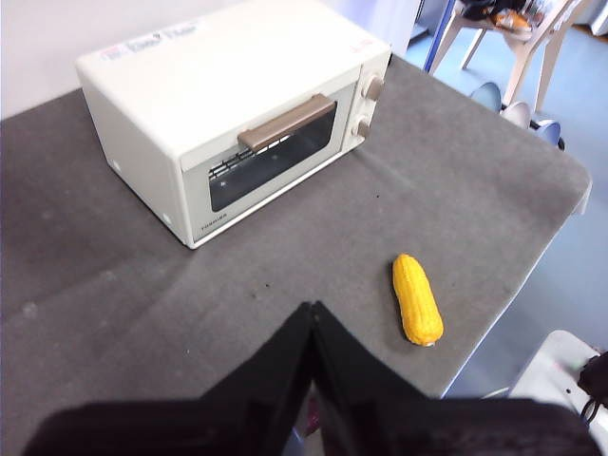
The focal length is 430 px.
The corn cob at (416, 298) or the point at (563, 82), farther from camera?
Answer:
point at (563, 82)
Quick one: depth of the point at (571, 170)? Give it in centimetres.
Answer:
80.0
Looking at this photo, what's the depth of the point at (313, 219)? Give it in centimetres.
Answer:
65.6
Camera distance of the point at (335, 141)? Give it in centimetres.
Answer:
66.9
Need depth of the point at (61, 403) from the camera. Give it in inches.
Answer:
18.4
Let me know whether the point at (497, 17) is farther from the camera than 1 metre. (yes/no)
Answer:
Yes
